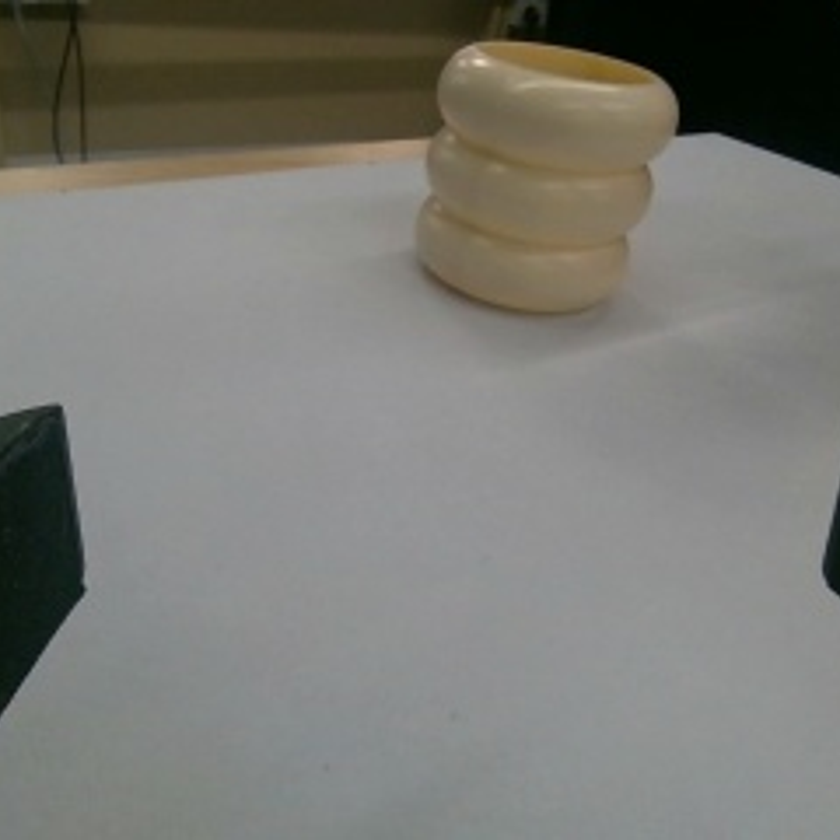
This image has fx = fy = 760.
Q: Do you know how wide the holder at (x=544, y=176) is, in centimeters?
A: About 9.7 cm.
